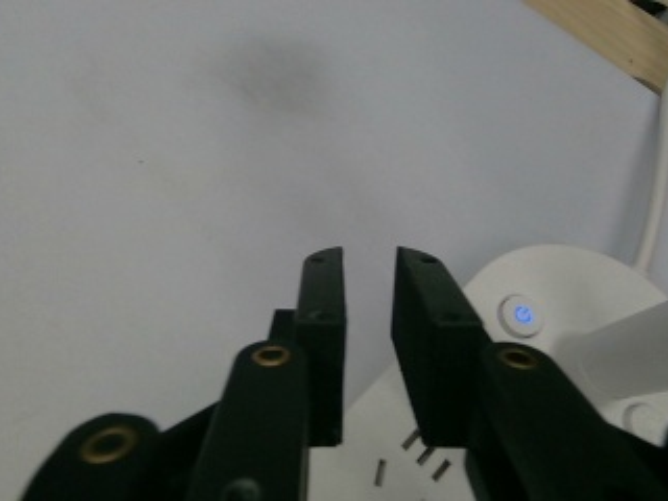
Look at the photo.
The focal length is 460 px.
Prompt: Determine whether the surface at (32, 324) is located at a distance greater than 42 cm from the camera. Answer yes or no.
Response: No.

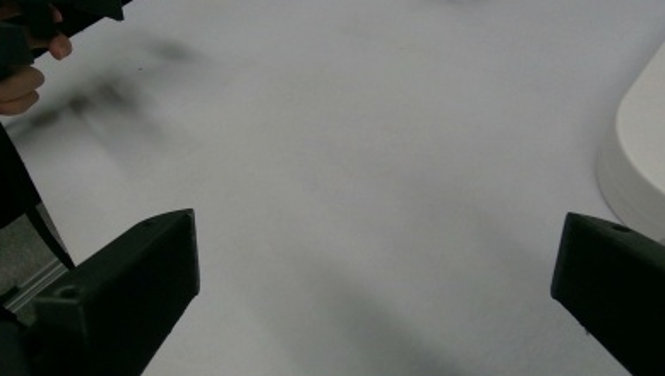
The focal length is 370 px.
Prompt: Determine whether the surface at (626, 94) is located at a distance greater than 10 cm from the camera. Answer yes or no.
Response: Yes.

